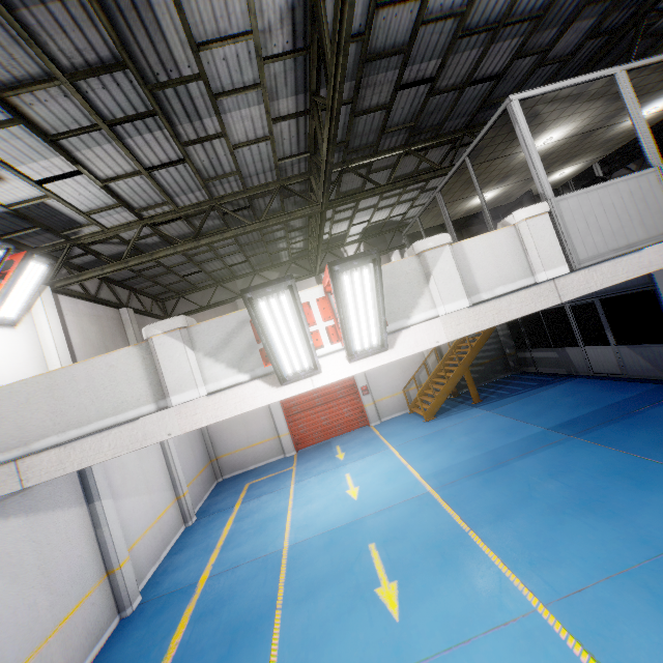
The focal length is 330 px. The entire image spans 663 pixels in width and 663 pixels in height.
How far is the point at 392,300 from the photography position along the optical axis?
495 centimetres

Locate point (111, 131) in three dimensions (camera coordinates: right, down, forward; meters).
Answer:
(-3.88, -3.53, 5.84)

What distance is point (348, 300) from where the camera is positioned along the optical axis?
13.3 ft

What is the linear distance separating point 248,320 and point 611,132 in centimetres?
1002

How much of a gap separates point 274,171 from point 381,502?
30.2 feet

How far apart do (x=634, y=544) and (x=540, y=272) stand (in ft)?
14.2

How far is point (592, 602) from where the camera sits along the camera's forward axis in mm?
4371

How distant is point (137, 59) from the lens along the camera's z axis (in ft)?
16.0

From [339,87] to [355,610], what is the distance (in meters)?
8.40

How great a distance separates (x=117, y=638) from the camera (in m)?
6.84

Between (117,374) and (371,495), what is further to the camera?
(371,495)

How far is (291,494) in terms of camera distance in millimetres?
11242

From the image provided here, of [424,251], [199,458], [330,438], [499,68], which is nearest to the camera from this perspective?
[424,251]

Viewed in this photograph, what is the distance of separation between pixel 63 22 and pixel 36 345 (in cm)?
647

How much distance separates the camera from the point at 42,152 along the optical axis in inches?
232

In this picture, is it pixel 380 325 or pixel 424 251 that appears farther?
pixel 424 251

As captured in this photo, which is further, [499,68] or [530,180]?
[530,180]

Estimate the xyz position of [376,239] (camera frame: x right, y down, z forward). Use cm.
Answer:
(234, -477, 1725)

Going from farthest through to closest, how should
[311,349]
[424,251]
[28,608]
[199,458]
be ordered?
[199,458] → [28,608] → [424,251] → [311,349]

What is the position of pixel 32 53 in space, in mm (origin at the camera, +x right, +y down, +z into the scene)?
(-3927, -3655, 4355)

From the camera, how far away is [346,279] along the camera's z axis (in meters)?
3.81

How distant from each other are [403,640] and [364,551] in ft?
7.52

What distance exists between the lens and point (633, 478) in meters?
6.46
